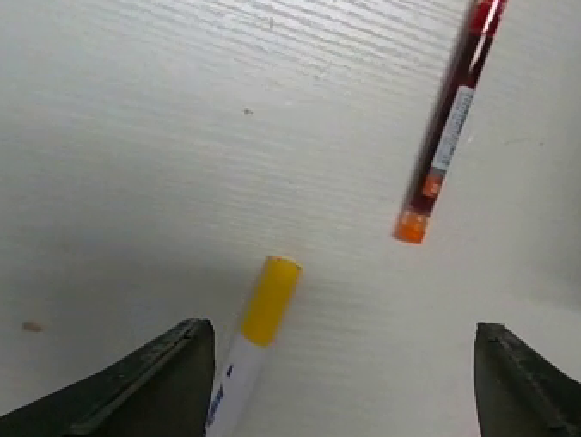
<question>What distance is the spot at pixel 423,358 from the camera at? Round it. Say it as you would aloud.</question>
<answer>twenty-six centimetres</answer>
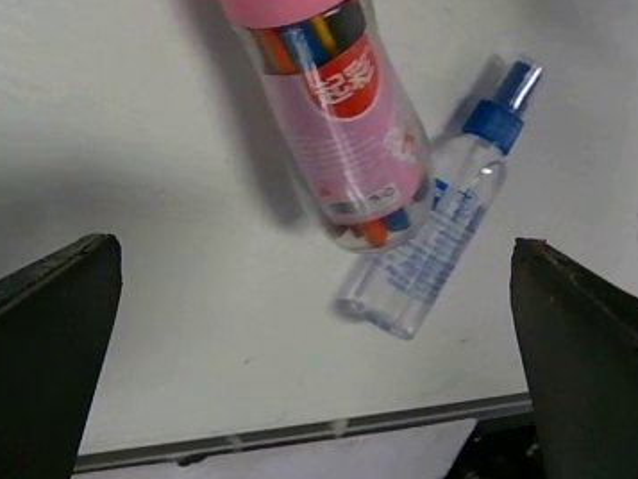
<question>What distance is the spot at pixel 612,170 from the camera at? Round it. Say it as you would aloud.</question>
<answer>forty-three centimetres</answer>
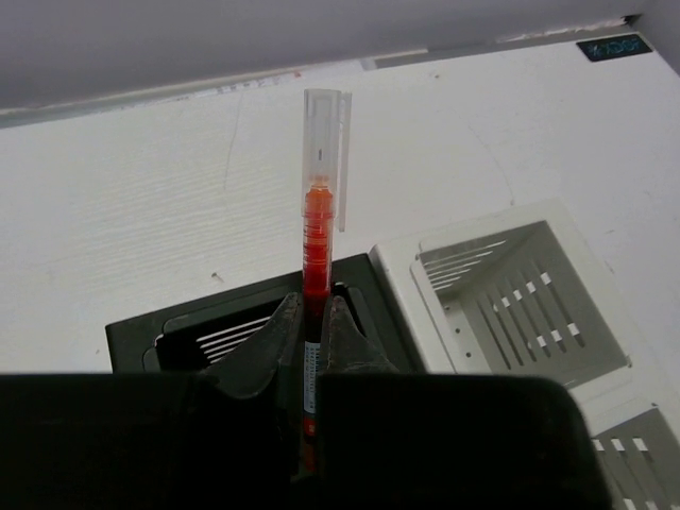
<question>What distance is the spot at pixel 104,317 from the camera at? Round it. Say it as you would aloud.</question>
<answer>twenty-eight centimetres</answer>
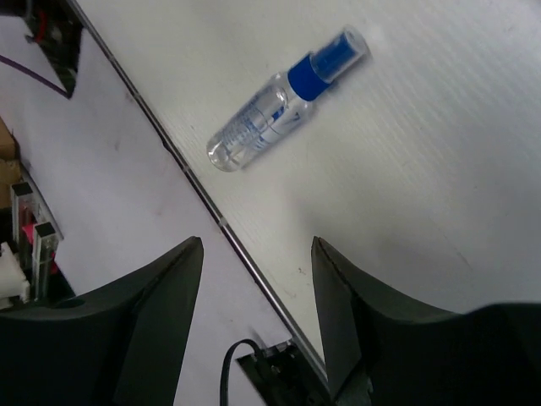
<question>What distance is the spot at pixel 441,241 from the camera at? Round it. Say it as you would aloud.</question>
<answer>nineteen centimetres</answer>
